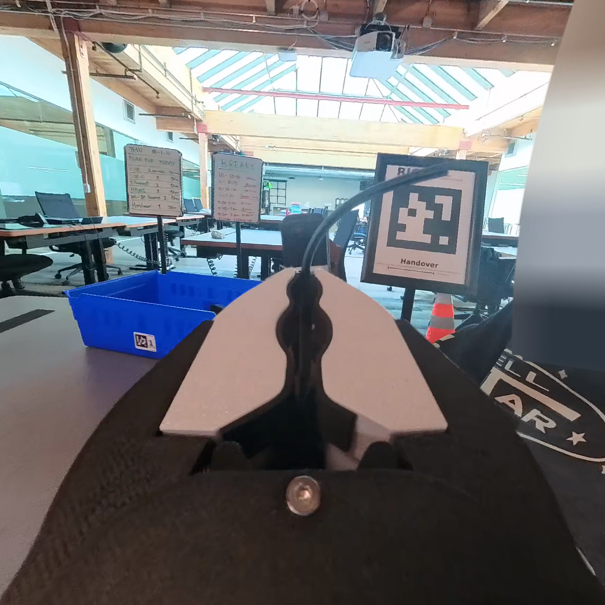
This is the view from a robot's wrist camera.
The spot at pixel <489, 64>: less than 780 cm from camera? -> Yes.
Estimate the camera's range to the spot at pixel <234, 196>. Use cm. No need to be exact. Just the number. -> 150
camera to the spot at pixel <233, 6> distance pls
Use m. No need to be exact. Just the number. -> 3.37
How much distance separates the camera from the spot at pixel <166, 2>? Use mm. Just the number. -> 3298
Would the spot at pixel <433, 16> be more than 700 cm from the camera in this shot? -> No.
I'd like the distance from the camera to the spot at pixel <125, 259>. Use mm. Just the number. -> 4598
